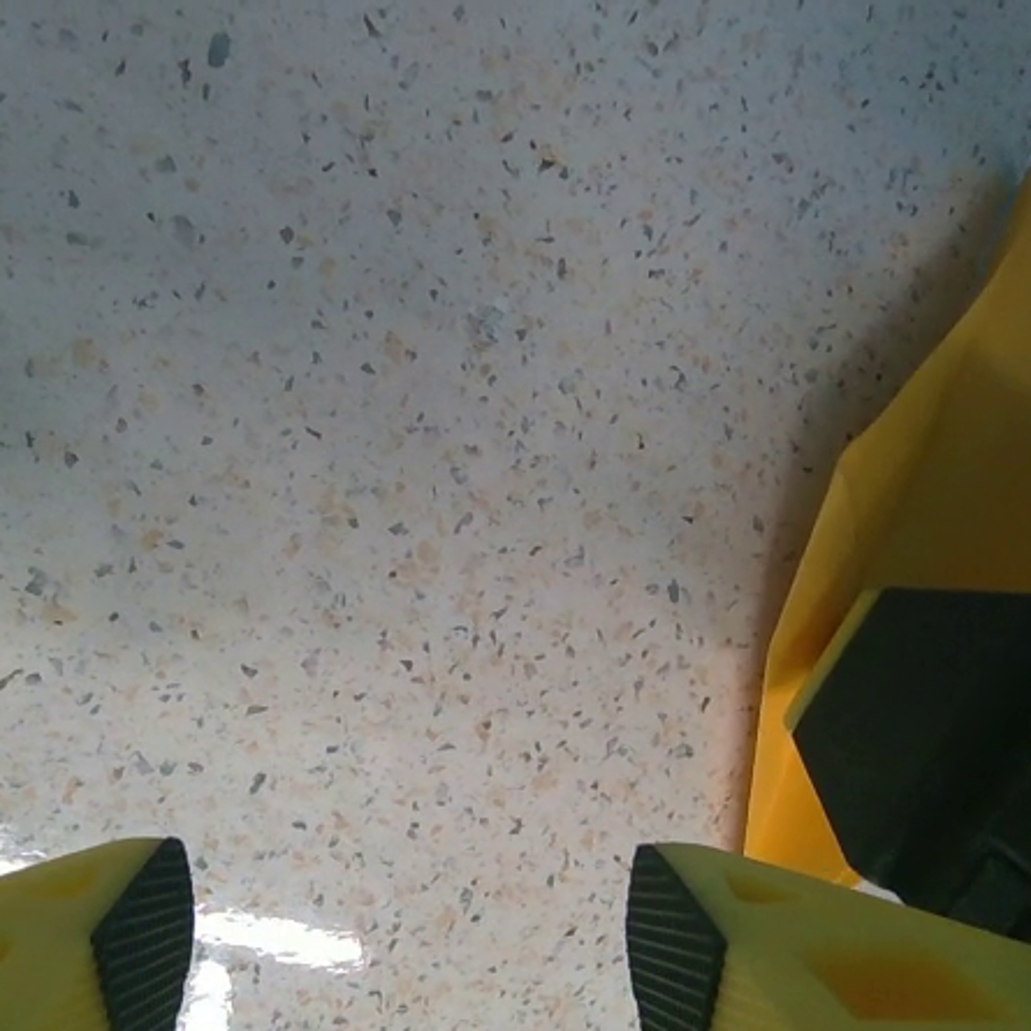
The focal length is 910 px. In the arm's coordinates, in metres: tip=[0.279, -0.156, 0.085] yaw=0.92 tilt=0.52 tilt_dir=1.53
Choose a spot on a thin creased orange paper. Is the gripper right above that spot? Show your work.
Thin creased orange paper: pixel (990, 480)
Spot straight below the gripper: (230, 674)
Gap right in the picture: about 0.184 m
Gap up in the picture: about 0.028 m
Picture right, in the arm's axes = (cos(yaw), sin(yaw)) = (cos(0.92), sin(0.92)) = (0.606, 0.796)
Picture up, in the arm's axes = (-sin(yaw), cos(yaw)) = (-0.796, 0.606)
Move = gap right * picture right + gap up * picture up = 0.184 * (0.606, 0.796) + 0.028 * (-0.796, 0.606) = (0.089, 0.163) m
Target = tip + move = (0.279, -0.156) + (0.089, 0.163) = (0.368, 0.007) m
Length of the move = sqrt(0.089^2 + 0.163^2) = 0.186 m
Lined up (within 0.02 m)? 0.186 >= 0.02, so no
